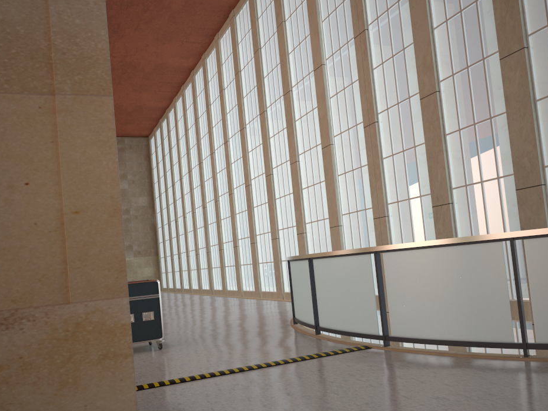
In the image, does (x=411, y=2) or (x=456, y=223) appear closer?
(x=456, y=223)

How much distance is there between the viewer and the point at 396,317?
28.6 feet

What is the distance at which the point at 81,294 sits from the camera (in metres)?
5.04

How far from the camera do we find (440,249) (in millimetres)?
8053

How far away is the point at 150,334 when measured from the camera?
11.2 metres

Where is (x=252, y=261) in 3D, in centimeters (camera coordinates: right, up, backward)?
(-130, -344, -3151)

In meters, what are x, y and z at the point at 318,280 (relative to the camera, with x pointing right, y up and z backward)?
(0.95, -1.57, -10.89)

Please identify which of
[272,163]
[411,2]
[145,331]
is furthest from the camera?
[272,163]

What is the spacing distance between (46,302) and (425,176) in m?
14.2

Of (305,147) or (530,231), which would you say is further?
(305,147)

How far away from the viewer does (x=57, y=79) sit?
524cm

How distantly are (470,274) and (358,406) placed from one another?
3123 millimetres

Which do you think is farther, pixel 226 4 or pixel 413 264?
pixel 226 4

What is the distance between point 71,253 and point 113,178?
86 centimetres

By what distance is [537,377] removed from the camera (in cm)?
610

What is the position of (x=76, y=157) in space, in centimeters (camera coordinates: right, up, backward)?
(-197, 47, -520)

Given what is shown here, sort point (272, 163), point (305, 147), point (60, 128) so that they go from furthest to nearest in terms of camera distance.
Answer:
point (272, 163)
point (305, 147)
point (60, 128)

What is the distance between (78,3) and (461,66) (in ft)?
41.7

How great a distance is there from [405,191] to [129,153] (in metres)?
46.4

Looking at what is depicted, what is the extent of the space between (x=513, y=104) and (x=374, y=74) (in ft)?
22.1

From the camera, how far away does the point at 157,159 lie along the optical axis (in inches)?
2214

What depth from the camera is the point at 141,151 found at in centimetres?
5969

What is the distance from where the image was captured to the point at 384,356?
324 inches
